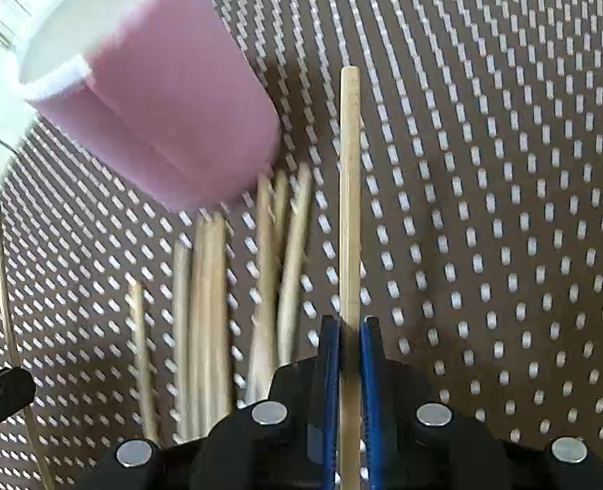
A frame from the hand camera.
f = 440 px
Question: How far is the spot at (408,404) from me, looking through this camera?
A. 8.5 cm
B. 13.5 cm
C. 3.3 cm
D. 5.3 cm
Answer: A

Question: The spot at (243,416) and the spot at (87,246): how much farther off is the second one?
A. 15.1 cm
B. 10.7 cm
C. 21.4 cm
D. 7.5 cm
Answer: A

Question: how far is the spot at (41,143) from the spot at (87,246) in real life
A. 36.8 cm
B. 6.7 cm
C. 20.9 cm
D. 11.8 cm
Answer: D

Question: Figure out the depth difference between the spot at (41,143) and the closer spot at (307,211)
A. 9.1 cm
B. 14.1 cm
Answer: A

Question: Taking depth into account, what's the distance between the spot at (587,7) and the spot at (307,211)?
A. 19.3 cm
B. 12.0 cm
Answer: A

